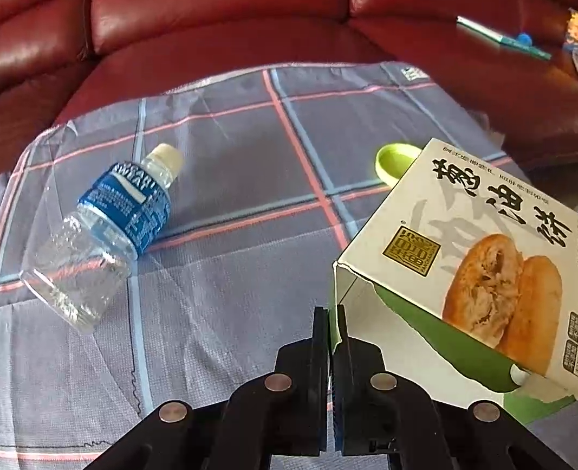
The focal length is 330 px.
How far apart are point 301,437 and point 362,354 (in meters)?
0.031

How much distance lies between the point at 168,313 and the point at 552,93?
2.959 ft

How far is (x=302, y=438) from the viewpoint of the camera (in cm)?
6.7

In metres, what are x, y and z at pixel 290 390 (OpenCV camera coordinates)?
(0.000, 0.038, 0.075)

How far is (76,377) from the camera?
187mm

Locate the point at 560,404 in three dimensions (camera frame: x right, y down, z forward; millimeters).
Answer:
(89, 58, 73)

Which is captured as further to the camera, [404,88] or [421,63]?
[421,63]

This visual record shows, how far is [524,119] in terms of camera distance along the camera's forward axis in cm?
51.1

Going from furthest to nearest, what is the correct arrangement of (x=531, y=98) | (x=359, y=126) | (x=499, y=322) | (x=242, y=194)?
(x=531, y=98)
(x=359, y=126)
(x=242, y=194)
(x=499, y=322)

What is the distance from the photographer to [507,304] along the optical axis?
0.089m

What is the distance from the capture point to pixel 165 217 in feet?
0.791

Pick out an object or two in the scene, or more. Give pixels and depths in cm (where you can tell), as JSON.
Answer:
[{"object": "pastry box", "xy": [487, 272], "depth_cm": 9.7}, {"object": "clear bottle", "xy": [102, 235]}]

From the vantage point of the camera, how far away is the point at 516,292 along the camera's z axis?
9.1cm

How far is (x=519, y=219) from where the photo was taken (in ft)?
0.362

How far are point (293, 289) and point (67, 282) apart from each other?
152 millimetres

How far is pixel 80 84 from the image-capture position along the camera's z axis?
588 millimetres

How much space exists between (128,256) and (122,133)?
0.207 m

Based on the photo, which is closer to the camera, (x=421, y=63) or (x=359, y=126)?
(x=359, y=126)
